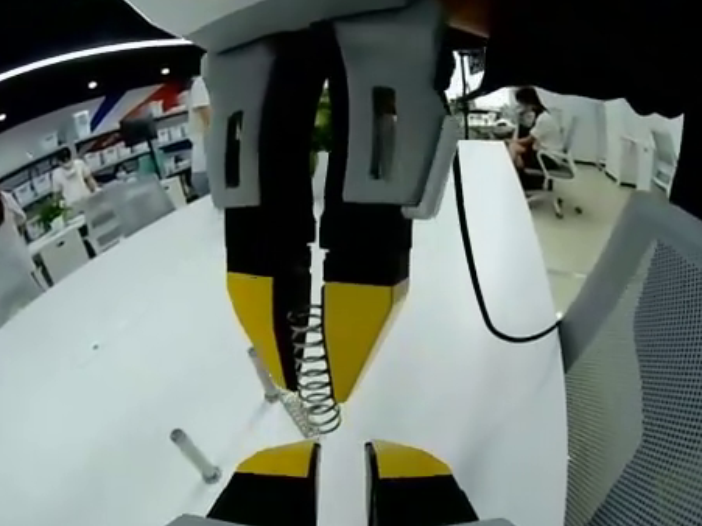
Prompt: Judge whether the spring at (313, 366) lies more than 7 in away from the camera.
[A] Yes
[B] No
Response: B

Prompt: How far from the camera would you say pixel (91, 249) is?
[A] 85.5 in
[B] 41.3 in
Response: A

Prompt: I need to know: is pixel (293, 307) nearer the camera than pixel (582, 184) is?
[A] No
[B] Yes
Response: B

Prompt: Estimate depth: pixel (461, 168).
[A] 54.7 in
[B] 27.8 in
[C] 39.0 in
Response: C

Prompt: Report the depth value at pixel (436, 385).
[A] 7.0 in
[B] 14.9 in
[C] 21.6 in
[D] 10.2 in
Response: D

